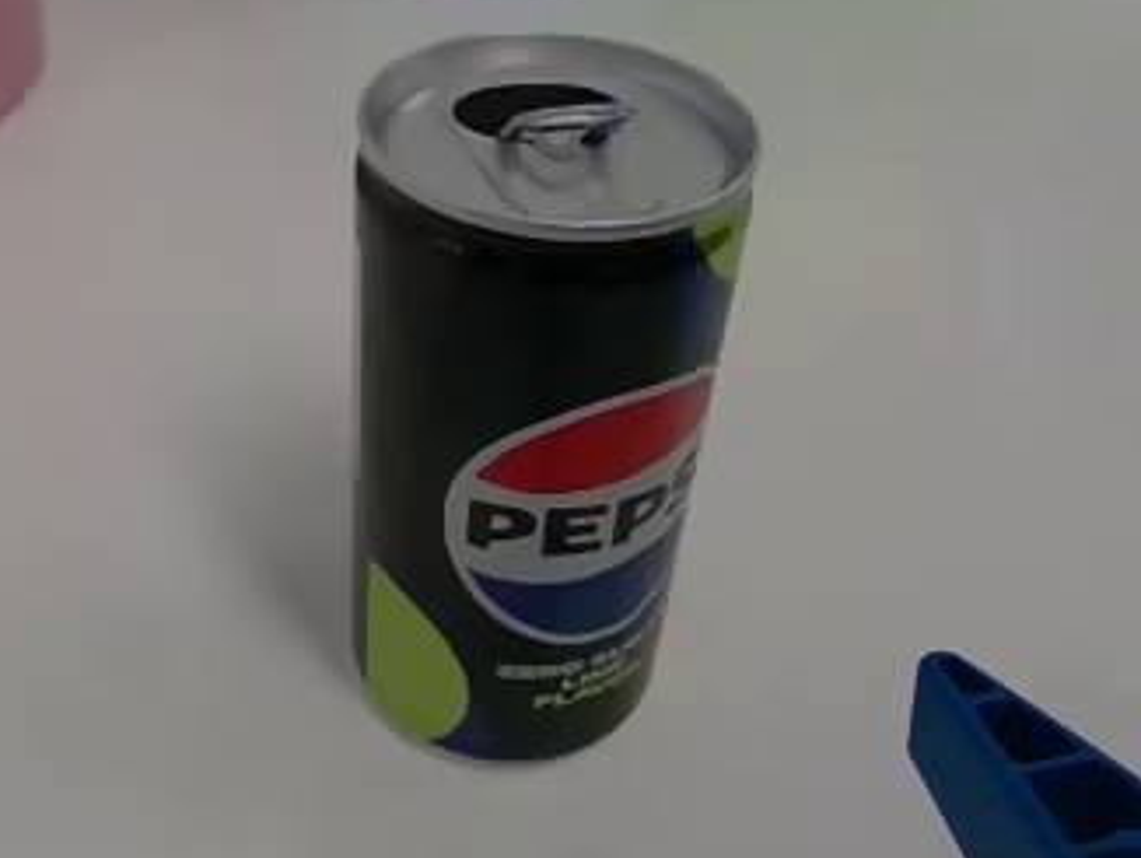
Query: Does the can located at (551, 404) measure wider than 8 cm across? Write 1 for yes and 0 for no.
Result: 0
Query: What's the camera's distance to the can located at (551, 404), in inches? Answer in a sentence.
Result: The can located at (551, 404) is at a depth of 6.8 in.
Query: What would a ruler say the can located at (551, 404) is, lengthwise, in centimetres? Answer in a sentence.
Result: In the real world, the longest dimension of the can located at (551, 404) is about 11.1 cm.
